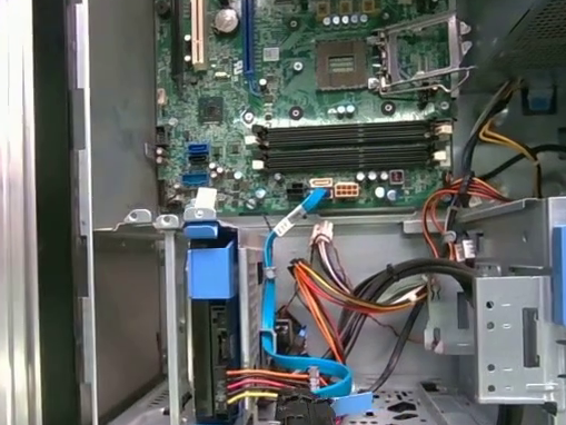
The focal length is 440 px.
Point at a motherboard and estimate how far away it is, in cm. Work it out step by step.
Position in the image: (299, 87)
Edge pixels: (158, 97), (453, 97)
Apparent size = 453 − 158 = 295 px
Real size ≈ 24.6 cm
Distance from the camera = focal length × real size / apparent size = 440 × 24.6 / 295 = 36.7 cm
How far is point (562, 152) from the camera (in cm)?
35.1
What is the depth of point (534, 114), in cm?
35.6
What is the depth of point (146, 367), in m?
0.348
